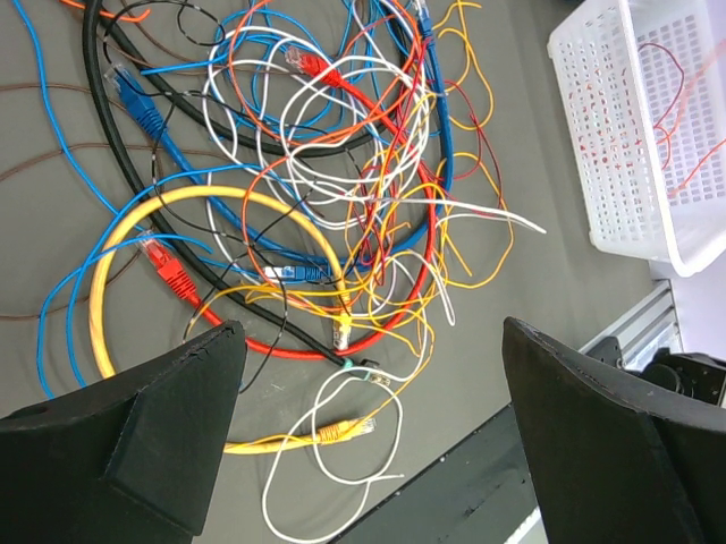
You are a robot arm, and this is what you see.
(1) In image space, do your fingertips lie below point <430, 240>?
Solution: yes
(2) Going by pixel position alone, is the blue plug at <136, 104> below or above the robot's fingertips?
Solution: above
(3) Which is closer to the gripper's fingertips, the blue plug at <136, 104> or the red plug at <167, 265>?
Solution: red plug
